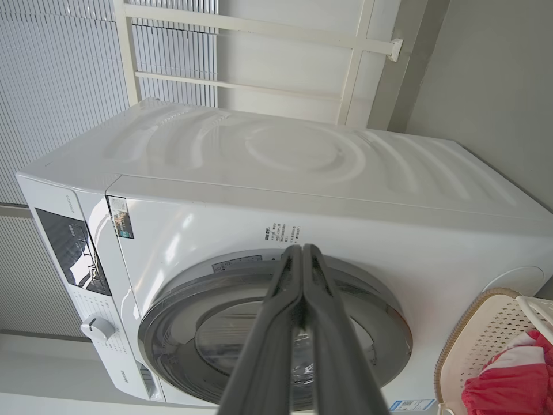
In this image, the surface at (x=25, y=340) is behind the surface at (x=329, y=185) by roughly 150 centimetres.
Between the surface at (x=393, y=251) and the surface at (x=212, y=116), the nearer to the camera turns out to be the surface at (x=393, y=251).
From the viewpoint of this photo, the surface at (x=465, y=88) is 67 centimetres away.
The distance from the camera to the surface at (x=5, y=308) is 179 centimetres.
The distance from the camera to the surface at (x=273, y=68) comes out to 101 centimetres.
